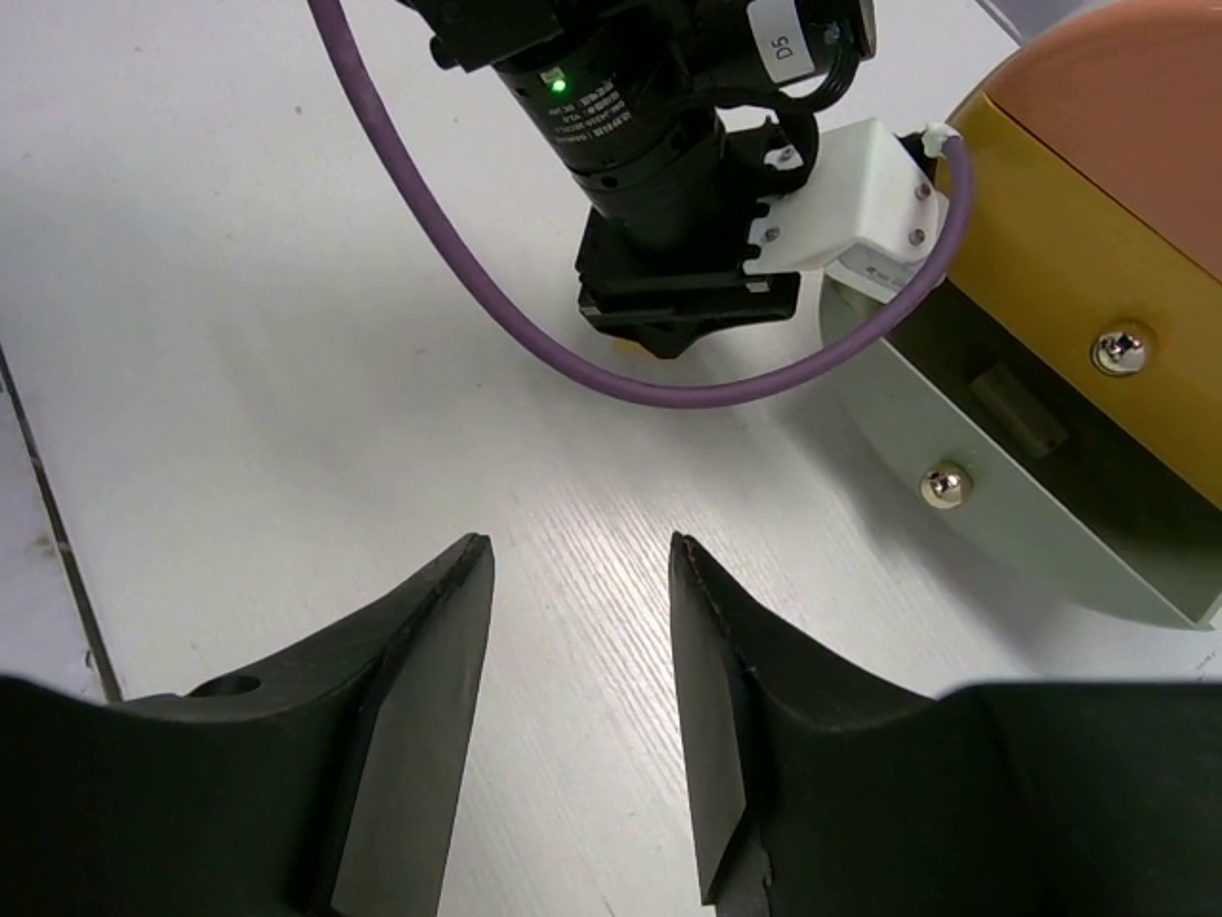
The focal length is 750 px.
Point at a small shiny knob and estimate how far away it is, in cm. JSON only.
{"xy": [944, 486], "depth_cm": 34.9}
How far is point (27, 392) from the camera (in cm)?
40.3
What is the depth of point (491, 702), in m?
0.362
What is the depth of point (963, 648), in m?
0.387
